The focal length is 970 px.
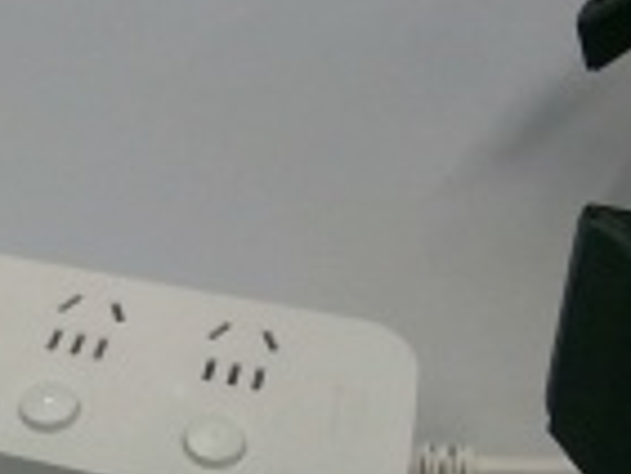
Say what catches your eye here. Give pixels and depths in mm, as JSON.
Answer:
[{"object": "strip", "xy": [140, 409], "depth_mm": 236}]

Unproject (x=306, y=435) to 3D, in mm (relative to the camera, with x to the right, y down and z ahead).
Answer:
(-3, 48, 235)

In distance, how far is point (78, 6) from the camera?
0.452 metres

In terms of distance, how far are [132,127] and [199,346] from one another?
0.497 feet

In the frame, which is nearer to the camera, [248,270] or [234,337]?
[234,337]

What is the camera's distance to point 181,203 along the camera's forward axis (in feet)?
1.143

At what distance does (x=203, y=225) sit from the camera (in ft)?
1.114

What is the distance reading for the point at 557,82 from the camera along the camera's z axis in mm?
426

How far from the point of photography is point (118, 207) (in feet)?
1.124

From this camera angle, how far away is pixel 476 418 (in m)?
0.286

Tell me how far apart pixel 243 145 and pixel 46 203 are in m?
0.080

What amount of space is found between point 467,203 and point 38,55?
19.4 centimetres

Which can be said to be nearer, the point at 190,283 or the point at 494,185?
the point at 190,283

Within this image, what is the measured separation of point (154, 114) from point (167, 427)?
0.186m

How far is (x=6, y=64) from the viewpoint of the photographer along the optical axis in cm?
40.8

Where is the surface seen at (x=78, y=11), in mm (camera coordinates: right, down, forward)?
(-111, -105, 447)

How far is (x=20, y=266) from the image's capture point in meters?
0.270
